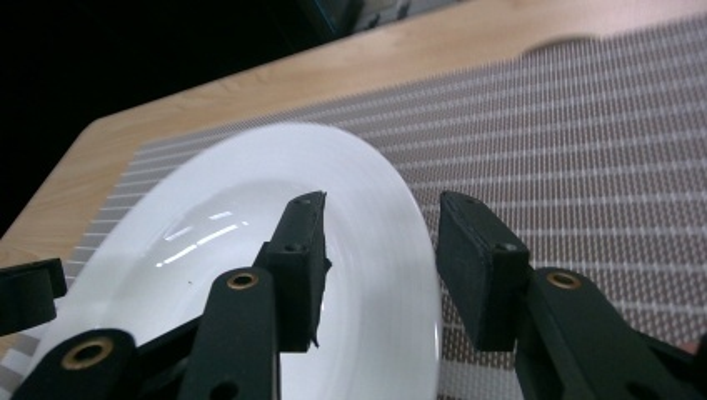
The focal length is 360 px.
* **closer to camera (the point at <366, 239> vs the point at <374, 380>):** The point at <374, 380>
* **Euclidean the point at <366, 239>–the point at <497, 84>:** 4 in
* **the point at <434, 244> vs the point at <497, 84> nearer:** The point at <434, 244>
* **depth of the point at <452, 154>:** 7 in
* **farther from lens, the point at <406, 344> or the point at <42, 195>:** The point at <42, 195>
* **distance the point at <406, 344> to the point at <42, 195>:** 20 in
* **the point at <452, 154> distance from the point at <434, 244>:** 2 in
